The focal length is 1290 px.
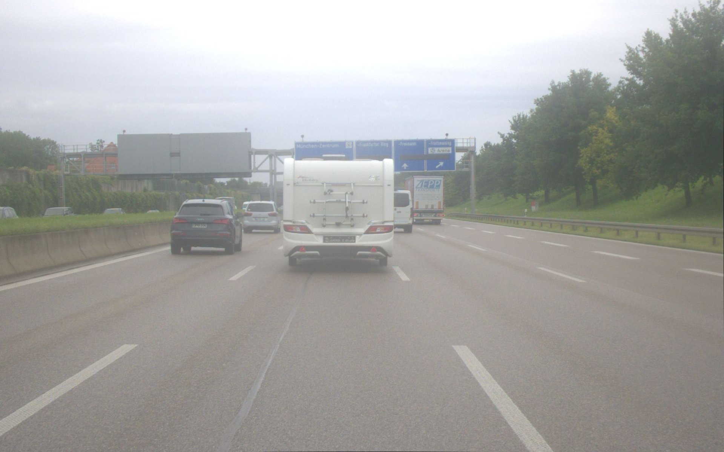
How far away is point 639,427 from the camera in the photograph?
8.87 metres

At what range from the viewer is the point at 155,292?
22216 millimetres

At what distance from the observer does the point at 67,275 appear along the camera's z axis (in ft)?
86.8

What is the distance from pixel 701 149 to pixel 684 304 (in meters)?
61.5

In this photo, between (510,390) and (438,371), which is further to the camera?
(438,371)

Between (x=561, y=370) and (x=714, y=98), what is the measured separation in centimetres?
7080

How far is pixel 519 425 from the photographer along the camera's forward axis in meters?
9.09

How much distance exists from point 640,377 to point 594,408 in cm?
190

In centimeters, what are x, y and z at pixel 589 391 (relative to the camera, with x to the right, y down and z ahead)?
(193, 142, 1082)

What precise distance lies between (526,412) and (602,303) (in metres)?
11.0

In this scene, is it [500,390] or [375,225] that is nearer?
[500,390]

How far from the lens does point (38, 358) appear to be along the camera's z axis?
12565 mm

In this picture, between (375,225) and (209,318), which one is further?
(375,225)

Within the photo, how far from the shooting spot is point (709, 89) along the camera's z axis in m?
78.8

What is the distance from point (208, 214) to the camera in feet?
119

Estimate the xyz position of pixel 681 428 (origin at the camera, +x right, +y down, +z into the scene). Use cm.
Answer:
(221, 142, 890)

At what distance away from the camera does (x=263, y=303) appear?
776 inches

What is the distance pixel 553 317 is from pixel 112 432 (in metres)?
10.0

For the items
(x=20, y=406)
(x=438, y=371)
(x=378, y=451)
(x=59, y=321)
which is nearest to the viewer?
(x=378, y=451)

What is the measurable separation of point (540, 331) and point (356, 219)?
11.7 metres

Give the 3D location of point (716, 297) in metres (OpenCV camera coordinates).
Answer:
(6.12, 1.29, 22.16)

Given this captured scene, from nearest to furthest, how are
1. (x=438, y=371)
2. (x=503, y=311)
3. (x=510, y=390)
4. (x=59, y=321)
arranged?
(x=510, y=390) < (x=438, y=371) < (x=59, y=321) < (x=503, y=311)

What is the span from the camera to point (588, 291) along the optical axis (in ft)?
76.8
